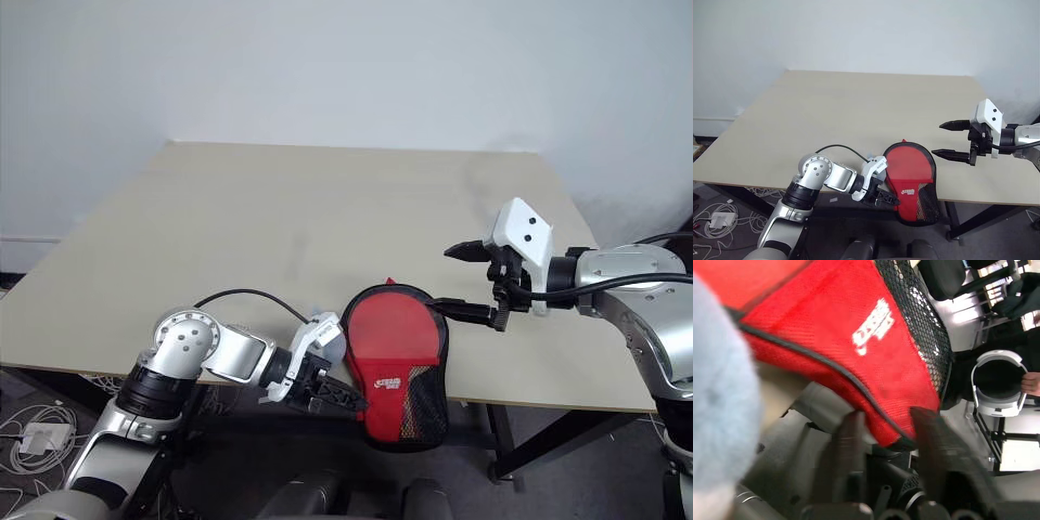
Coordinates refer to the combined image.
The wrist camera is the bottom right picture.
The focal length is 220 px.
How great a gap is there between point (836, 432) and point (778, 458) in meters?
0.866

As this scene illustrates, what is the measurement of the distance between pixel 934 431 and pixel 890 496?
194mm

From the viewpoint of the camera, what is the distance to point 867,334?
137mm

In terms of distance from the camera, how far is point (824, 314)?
0.114m

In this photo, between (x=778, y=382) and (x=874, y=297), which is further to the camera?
(x=874, y=297)

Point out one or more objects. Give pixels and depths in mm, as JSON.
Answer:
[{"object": "case", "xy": [856, 340], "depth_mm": 128}]

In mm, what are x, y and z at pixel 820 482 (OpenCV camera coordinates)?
(-14, 28, 65)

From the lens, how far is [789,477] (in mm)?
862

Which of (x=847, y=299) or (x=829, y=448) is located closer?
(x=829, y=448)

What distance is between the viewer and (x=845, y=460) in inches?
2.73

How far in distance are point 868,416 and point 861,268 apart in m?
0.099

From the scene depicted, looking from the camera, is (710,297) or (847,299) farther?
(847,299)

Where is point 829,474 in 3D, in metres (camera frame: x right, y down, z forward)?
(-0.011, 0.026, 0.066)

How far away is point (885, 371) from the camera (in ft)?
0.471

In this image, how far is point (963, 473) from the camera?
6.2 cm

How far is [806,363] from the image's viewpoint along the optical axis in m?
0.103

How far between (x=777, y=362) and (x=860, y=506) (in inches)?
2.95

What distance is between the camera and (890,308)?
6.21 inches
